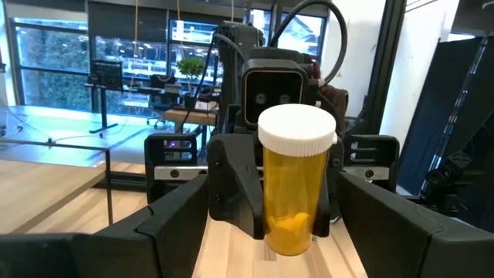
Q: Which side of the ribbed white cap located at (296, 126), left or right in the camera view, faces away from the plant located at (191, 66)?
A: Right.
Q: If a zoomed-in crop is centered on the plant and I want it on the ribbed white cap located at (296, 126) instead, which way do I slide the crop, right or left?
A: Right.
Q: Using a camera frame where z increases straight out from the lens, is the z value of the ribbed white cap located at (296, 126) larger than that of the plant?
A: No.
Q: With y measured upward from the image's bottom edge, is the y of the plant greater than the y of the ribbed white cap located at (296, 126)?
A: Yes.
